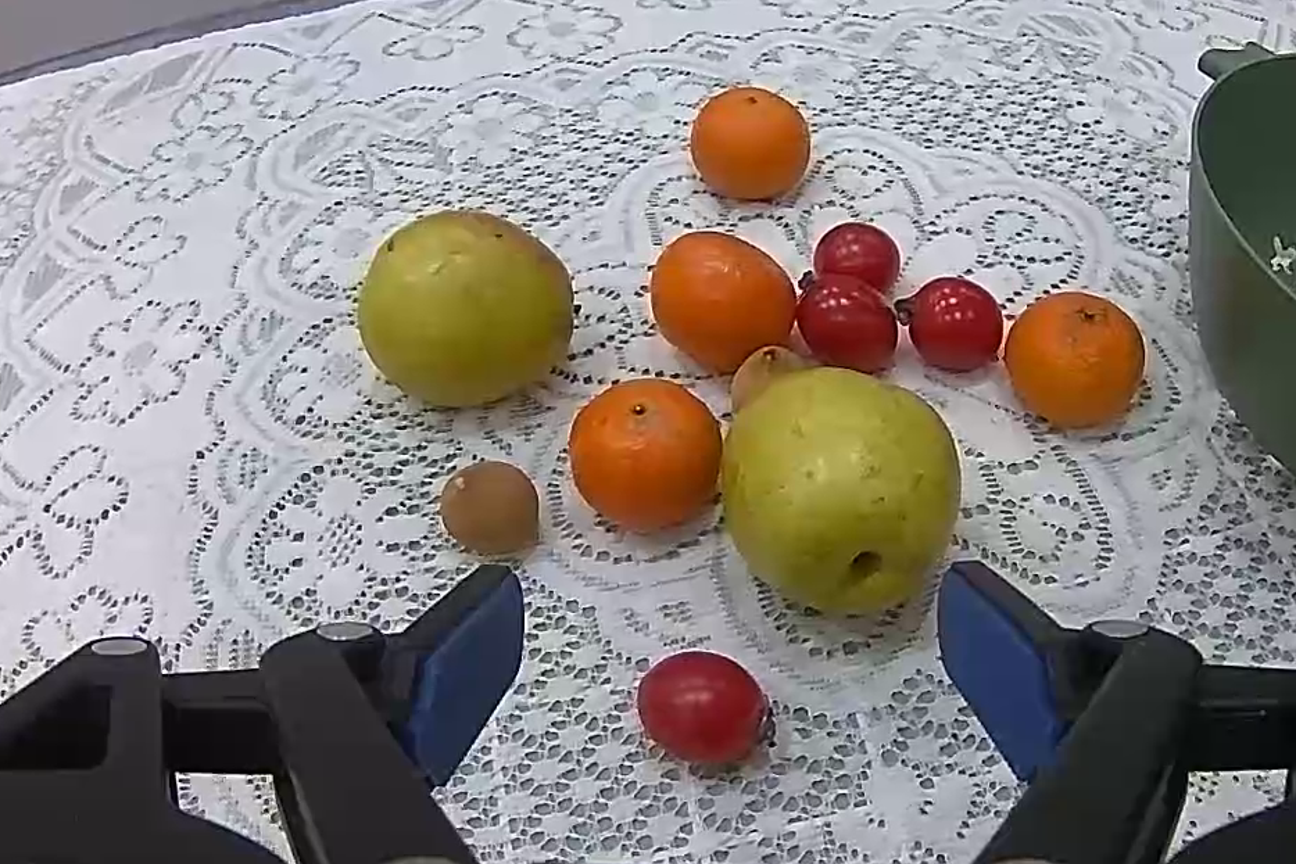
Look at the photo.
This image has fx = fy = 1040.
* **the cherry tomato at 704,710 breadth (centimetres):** 3.2
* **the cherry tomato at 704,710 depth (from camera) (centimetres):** 23.3
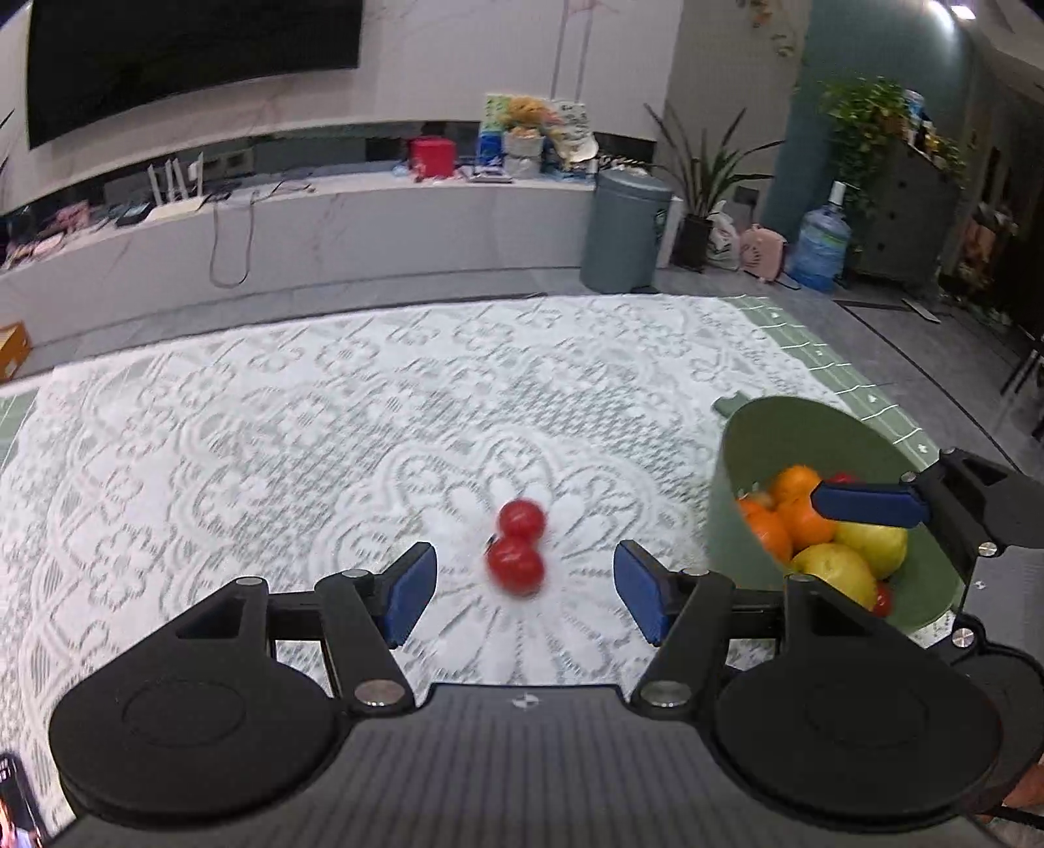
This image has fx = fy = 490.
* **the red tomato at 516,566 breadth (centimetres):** 3.6
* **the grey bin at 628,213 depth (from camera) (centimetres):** 136.5
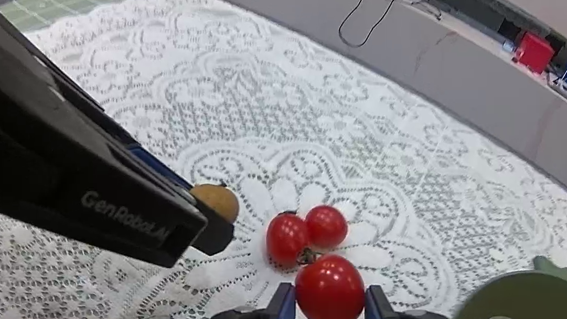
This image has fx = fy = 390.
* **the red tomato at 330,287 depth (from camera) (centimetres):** 14.5
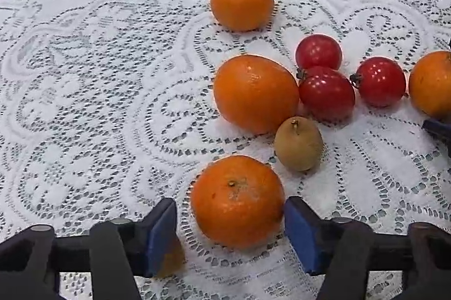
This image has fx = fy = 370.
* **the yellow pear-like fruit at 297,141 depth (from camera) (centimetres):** 18.1
